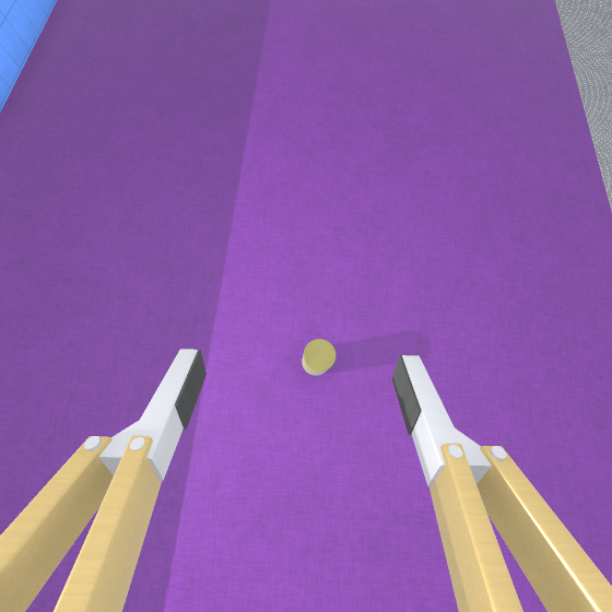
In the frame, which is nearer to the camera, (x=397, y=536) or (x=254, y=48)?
(x=397, y=536)

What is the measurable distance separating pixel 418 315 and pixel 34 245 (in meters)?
0.625

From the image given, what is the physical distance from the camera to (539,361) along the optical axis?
0.447 m

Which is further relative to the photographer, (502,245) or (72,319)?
(502,245)

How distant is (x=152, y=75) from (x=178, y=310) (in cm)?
50.3

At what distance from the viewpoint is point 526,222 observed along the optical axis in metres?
0.520

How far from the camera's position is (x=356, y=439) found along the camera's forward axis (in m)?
0.405

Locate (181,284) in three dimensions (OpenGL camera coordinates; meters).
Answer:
(-0.196, 0.034, -0.462)

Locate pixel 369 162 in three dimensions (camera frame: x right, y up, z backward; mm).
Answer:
(119, 268, -546)

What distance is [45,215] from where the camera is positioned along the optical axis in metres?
0.488

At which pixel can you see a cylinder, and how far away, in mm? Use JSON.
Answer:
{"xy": [318, 356], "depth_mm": 361}

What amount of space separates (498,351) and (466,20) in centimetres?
76.7

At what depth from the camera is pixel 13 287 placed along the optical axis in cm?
45.0

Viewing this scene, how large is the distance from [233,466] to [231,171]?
1.571ft

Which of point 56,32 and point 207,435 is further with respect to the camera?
point 56,32

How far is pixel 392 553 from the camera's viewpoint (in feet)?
1.208

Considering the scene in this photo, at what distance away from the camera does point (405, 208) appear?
519 mm

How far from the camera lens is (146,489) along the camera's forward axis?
0.320 feet
